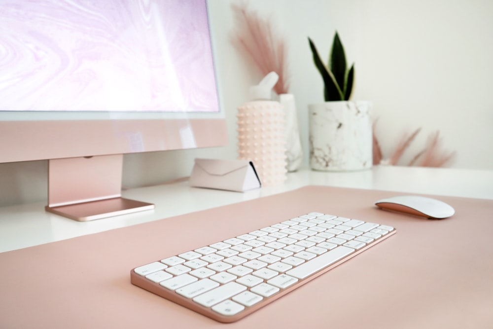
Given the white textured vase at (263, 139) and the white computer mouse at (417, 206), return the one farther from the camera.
the white textured vase
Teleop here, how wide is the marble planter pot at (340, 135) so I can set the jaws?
14.0 centimetres
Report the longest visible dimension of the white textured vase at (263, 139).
14.9 centimetres
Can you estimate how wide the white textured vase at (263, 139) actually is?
8.2 centimetres
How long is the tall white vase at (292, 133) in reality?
16.0 centimetres
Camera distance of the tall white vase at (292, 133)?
114.3 centimetres
